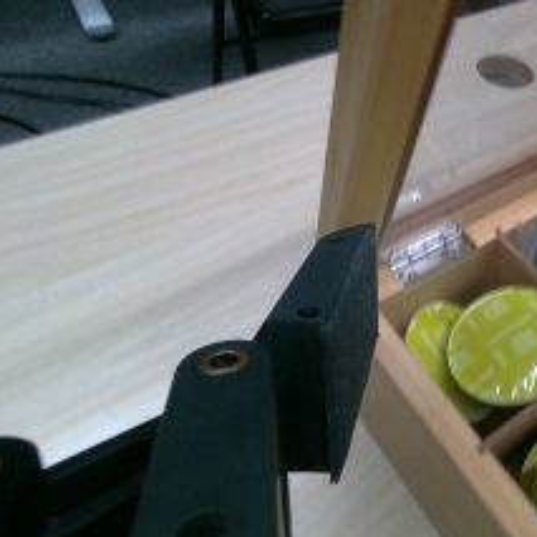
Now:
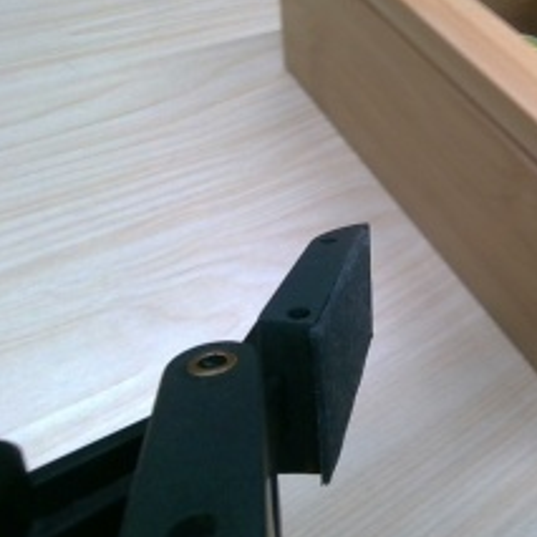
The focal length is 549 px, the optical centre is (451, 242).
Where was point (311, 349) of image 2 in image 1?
on the gripper
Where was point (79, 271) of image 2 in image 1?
out of view
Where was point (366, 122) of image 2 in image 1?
[436, 504]
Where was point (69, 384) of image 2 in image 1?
out of view
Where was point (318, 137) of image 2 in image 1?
[379, 486]
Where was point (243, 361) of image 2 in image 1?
on the gripper
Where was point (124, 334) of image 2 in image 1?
out of view
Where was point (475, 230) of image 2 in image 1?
out of view
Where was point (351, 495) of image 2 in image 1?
out of view
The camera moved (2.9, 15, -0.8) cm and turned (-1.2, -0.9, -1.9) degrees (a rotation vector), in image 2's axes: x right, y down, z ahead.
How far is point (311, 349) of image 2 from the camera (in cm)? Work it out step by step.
Match in image 1: it moves with the camera, so can't triangulate
Depth by eye ≈ 7.1 cm
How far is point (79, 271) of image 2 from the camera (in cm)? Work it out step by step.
Match in image 1: out of view, so can't triangulate
Depth by eye ≈ 19.2 cm
